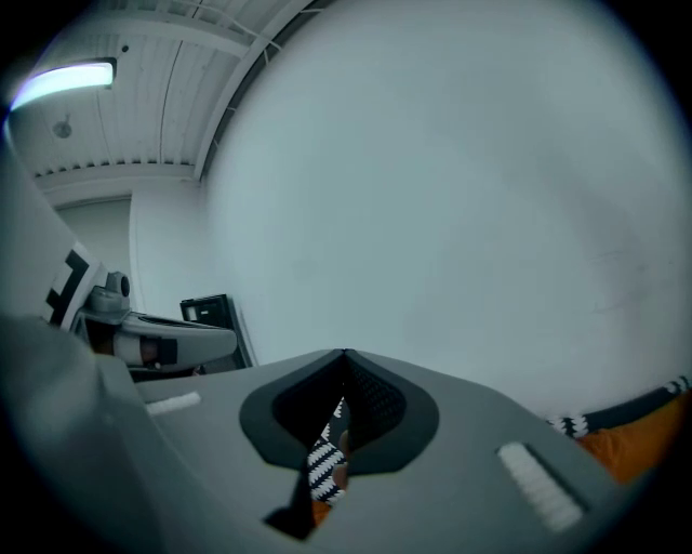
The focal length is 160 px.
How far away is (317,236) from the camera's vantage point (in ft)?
1.634

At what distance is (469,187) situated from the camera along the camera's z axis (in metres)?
0.238

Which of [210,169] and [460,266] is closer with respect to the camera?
[460,266]

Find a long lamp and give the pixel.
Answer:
(67, 79)

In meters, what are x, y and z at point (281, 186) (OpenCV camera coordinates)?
(-0.253, -0.345, 0.582)

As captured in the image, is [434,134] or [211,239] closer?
[434,134]

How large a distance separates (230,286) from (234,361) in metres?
0.655

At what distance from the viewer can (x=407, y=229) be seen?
0.329 meters

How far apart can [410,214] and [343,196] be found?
190 millimetres

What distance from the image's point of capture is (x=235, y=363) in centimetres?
113.8

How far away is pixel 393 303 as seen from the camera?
37.7cm

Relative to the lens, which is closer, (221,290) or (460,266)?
(460,266)

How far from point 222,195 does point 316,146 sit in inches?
47.92

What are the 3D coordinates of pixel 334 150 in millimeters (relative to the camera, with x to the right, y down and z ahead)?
(-31, -351, 404)

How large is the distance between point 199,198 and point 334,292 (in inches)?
99.77

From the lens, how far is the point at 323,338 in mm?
564

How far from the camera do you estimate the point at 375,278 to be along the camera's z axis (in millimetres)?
396

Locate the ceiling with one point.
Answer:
(141,119)

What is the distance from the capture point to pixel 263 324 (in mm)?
911
